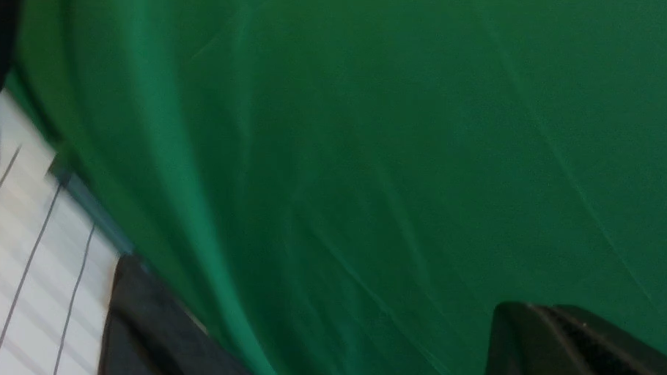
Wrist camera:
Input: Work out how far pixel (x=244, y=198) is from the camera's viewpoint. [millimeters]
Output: Roughly 650 millimeters
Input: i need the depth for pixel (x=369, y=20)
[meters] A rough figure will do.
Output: Roughly 0.55 meters
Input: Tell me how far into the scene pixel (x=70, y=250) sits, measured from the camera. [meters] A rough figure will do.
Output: Roughly 0.56 meters
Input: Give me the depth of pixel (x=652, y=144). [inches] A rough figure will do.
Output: Roughly 23 inches
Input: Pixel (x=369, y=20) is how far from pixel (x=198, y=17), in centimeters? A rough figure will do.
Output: Roughly 15 centimeters
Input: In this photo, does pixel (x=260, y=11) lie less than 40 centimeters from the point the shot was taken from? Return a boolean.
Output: False
